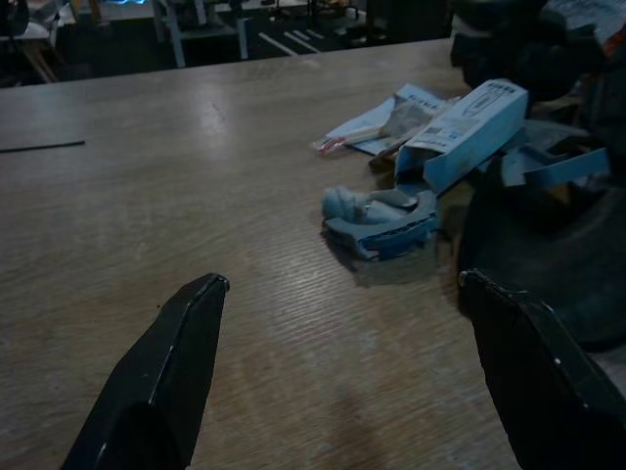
How far from the camera would you say the surface at column 574, row 62 is?

34.4 cm

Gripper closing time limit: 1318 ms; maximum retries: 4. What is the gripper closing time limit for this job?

The gripper closing time limit is 1318 ms.

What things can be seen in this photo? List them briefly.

Table, boxes, packaging, dark gripper fingers, dark round object

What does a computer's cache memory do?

Stores frequently used data for quick access

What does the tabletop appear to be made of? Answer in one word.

Wood

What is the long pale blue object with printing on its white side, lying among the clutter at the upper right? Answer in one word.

Box

